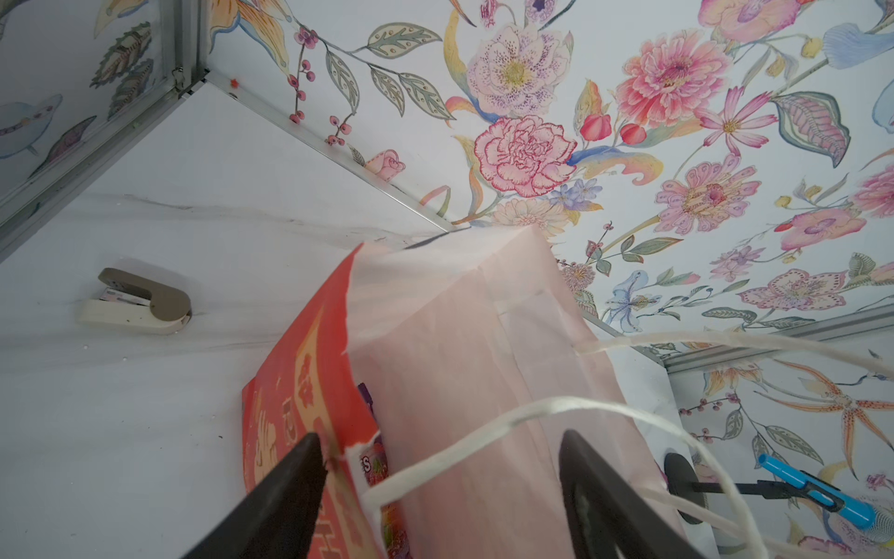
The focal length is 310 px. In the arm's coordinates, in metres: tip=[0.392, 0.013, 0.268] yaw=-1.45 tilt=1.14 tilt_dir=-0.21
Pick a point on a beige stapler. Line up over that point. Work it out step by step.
Beige stapler: pixel (141, 305)
Going straight down, the gripper lands at: (273, 475)
Error right in the picture ~ -0.131 m
Error up in the picture ~ 0.108 m
Picture right, in the arm's axes = (cos(yaw), sin(yaw)) = (cos(-1.45), sin(-1.45)) = (0.121, -0.993)
Picture up, in the arm's axes = (-sin(yaw), cos(yaw)) = (0.993, 0.121)
Move = error right * picture right + error up * picture up = -0.131 * (0.121, -0.993) + 0.108 * (0.993, 0.121) = (0.091, 0.143) m
Goal = tip + move = (0.392, 0.013) + (0.091, 0.143) = (0.483, 0.156) m
Length of the move = sqrt(0.091**2 + 0.143**2) = 0.169 m
Already lined up (within 0.02 m)? 0.169 >= 0.02, so no
